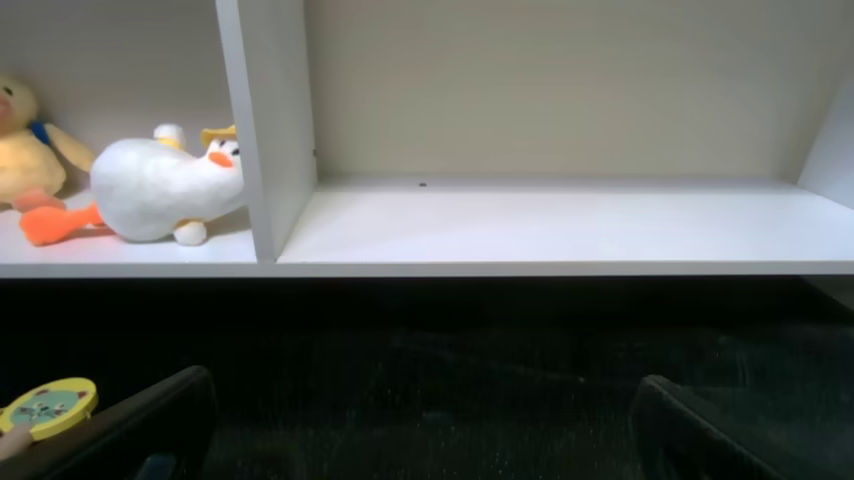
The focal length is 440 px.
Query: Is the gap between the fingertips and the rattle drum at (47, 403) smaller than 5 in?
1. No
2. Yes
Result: 1
